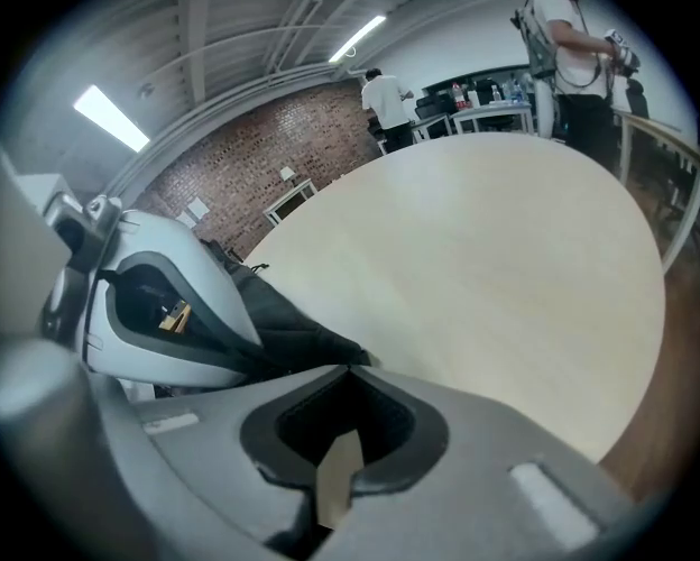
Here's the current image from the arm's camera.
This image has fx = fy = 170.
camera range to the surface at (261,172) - 2.39m
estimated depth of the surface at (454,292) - 0.14m
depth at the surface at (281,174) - 2.58m
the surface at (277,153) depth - 2.42m
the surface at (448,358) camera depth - 0.11m
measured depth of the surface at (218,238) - 2.30m
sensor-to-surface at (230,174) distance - 2.11m
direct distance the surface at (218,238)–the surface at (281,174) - 1.52m
